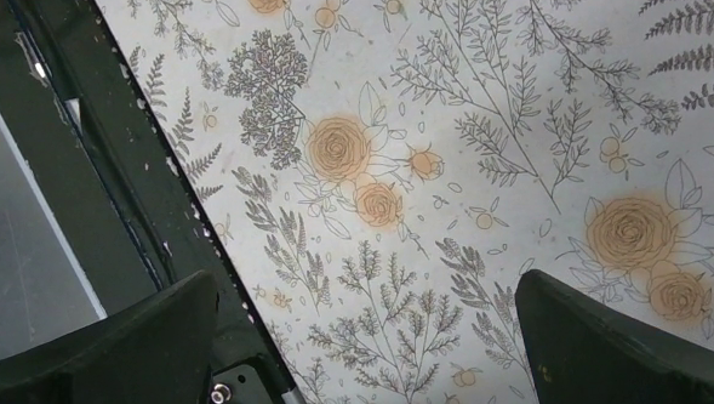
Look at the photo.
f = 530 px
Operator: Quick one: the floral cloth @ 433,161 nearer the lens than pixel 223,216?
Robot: Yes.
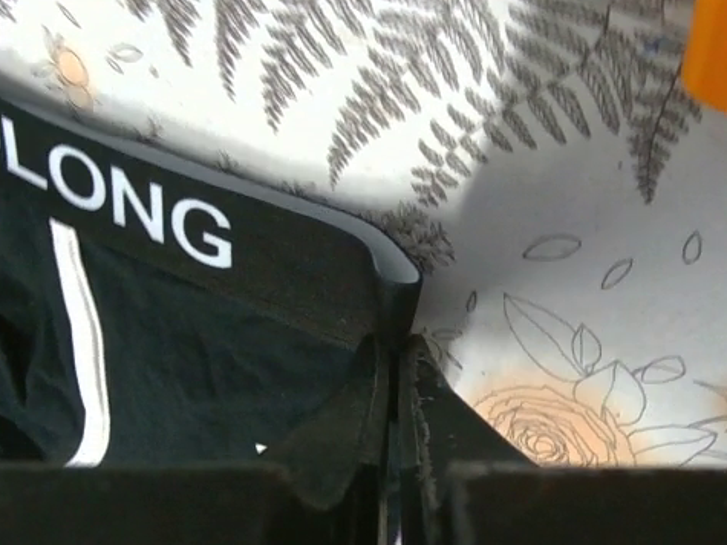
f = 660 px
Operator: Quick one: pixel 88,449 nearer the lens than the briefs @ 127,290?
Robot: No.
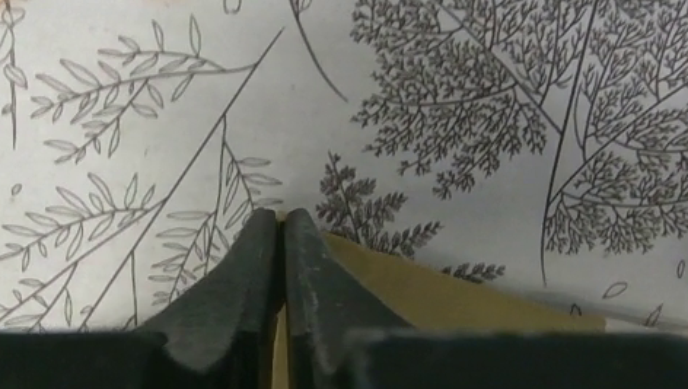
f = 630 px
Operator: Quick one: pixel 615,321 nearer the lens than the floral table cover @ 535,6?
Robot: No.
